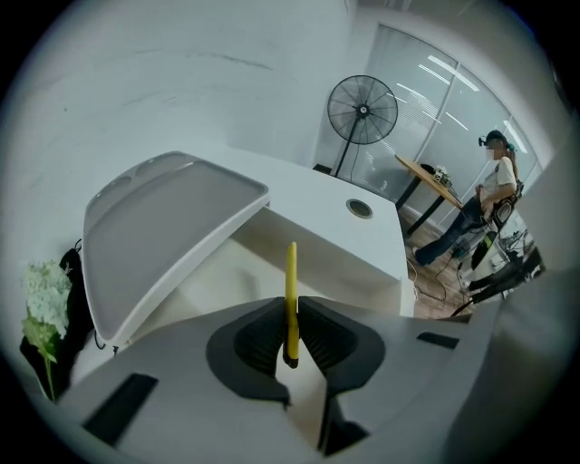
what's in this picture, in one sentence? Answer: a gripper with black fingers is holding a thin yellow object over a white surface, with a grey tray-like piece nearby and a person in the background.
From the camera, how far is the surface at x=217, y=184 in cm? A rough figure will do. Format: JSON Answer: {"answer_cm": 15}
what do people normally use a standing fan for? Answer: it's used to move air around and keep people cool.
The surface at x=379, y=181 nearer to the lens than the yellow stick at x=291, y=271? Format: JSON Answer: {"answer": false}
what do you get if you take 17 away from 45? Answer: you get 28.
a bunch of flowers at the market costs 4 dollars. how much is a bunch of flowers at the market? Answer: it costs 4 dollars.
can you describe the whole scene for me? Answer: it's a wide, fisheye view of a bright room with white walls, where a gripper holds something thin and yellow near a white piece of furniture with a grey tray-like top. further back there's a black standing fan, a wooden table and a person wearing a cap and jeans. some pale flowers with green leaves are off to the left.
